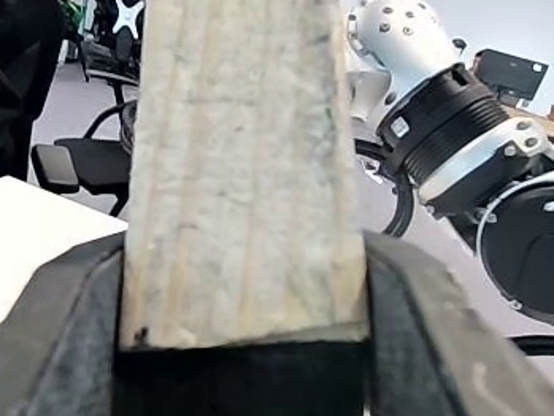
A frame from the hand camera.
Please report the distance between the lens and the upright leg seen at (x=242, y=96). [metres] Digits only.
0.081
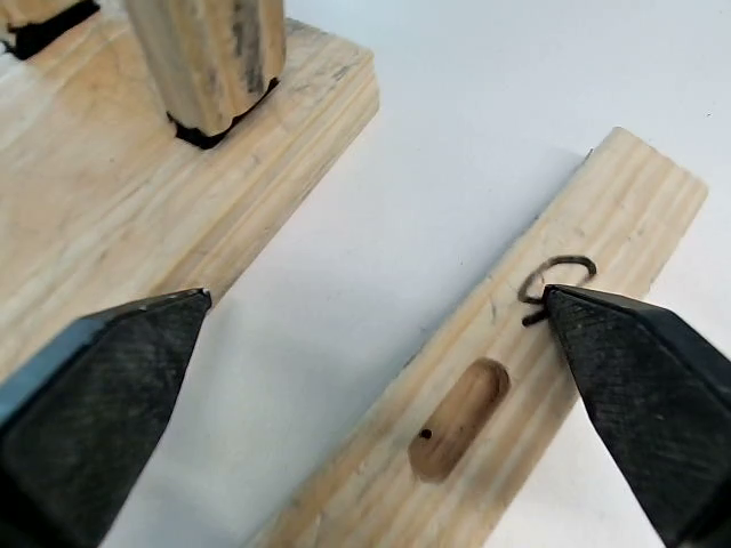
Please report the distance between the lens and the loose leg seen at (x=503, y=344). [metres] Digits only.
0.095
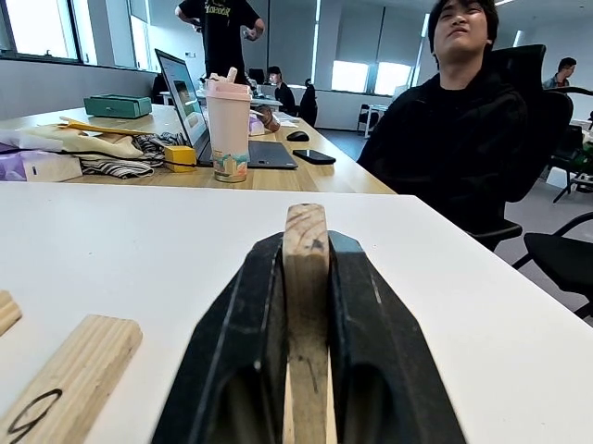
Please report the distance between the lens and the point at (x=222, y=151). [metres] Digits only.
0.521
